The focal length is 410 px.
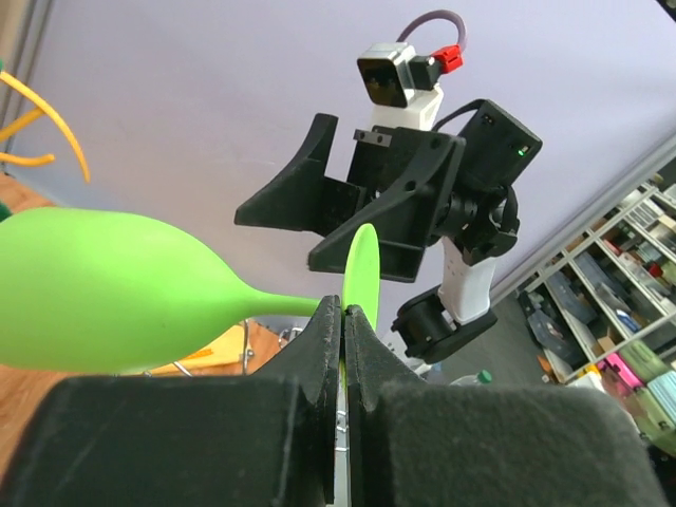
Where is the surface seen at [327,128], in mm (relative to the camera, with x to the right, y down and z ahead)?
(-14, -105, 337)

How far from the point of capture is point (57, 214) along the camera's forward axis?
0.608 feet

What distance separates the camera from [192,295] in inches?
6.77

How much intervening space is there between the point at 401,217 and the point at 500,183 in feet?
0.47

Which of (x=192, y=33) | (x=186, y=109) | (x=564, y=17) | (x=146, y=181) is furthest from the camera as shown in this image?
(x=146, y=181)

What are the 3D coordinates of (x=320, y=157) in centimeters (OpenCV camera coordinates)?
(-2.0, -8.2, 34.2)

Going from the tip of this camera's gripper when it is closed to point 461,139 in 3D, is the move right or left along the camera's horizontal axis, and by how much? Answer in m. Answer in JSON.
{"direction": "right", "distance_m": 0.075}

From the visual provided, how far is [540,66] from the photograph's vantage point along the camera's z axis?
0.69 m

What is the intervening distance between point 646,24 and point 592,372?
3.80 m

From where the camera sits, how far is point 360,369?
0.09 metres

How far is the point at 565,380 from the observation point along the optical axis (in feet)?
13.04

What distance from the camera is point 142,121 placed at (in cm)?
79.8

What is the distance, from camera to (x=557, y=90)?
710 millimetres

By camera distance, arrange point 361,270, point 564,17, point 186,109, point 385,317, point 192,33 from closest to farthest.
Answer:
point 361,270
point 564,17
point 192,33
point 186,109
point 385,317

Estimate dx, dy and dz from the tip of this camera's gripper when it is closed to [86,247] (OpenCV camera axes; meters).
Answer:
(-0.107, -0.022, 0.021)

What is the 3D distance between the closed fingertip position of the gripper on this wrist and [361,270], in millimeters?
23

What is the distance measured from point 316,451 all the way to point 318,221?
0.31 m

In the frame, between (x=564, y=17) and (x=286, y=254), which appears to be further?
(x=286, y=254)

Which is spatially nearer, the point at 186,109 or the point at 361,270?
the point at 361,270

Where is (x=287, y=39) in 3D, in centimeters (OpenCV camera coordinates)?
(-9.7, -37.3, 70.2)

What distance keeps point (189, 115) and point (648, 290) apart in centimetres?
445.8

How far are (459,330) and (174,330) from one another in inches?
19.73

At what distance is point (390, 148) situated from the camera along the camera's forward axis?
0.31m

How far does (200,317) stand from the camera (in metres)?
0.17

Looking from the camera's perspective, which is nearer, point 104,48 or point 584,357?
point 104,48

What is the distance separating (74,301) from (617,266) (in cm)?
519.0

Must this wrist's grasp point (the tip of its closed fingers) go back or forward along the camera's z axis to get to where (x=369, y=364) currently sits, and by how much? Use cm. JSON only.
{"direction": "back", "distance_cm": 6.1}
